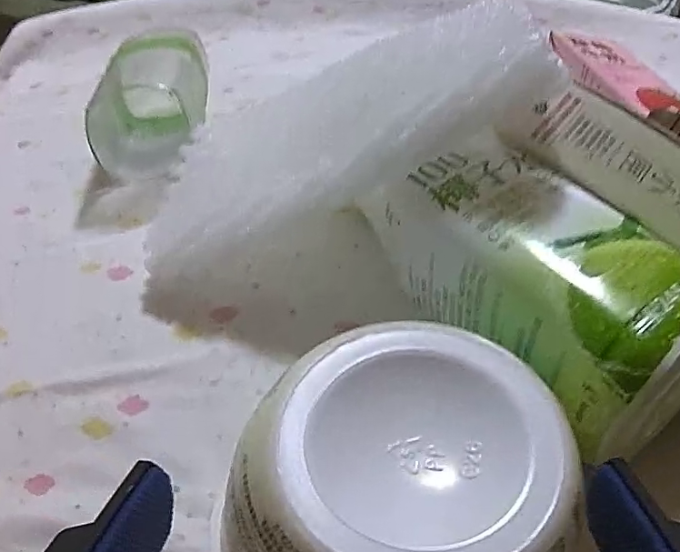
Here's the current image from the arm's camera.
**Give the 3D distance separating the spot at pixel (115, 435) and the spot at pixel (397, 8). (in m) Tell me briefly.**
Around 0.361 meters.

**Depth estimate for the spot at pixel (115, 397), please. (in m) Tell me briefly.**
Looks like 0.165 meters.

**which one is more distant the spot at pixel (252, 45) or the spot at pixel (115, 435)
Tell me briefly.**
I'd go with the spot at pixel (252, 45).

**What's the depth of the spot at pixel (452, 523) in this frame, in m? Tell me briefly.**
Maybe 0.085 meters.

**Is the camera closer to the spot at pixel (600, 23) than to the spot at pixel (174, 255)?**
no

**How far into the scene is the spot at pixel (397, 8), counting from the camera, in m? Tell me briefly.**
The depth is 0.390 meters.

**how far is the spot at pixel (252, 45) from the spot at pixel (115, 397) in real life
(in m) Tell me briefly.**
About 0.278 meters.

